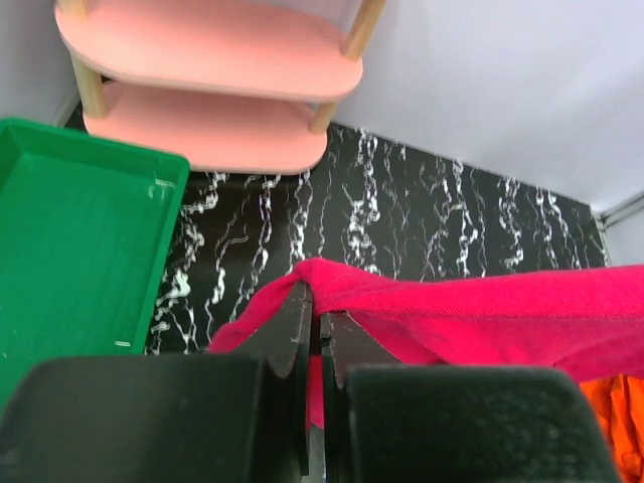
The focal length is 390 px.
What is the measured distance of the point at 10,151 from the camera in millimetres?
529

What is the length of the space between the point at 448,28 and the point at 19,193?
67.4cm

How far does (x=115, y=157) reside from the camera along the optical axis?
0.565m

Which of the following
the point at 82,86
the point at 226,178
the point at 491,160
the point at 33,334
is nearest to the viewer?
the point at 33,334

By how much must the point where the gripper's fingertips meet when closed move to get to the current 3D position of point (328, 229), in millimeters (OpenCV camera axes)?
(10, -45, 521)

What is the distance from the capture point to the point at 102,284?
1.689 feet

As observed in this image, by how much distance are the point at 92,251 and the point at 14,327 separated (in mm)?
125

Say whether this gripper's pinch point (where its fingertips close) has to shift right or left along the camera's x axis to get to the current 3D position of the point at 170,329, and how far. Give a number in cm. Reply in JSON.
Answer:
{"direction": "left", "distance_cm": 20.0}

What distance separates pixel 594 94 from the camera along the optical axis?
0.687 m

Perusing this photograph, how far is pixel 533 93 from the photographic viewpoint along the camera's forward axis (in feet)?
2.289

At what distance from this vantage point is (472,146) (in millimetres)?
822

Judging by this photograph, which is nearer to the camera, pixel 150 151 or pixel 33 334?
pixel 33 334

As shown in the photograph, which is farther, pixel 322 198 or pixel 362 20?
pixel 322 198

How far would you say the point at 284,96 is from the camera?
0.526 meters

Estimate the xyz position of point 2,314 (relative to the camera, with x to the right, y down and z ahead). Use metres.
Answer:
(-0.384, 0.083, 0.464)

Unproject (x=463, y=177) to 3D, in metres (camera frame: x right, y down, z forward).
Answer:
(0.302, -0.146, 0.845)

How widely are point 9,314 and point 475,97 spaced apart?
0.788m

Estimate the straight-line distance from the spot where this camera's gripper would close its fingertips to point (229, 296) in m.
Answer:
0.437

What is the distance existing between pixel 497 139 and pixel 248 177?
513 millimetres

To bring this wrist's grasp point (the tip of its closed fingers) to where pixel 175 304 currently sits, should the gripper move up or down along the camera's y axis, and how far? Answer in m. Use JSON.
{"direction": "down", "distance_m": 0.061}

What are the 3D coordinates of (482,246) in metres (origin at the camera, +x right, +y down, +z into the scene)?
(0.312, 0.001, 0.767)

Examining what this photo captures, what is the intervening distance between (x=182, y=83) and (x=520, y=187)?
75.3 centimetres

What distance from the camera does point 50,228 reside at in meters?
0.524

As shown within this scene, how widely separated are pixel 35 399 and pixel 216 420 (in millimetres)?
15

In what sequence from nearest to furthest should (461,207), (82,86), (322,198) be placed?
(82,86), (322,198), (461,207)

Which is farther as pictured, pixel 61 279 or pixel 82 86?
pixel 82 86

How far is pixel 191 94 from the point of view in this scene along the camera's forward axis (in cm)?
67.3
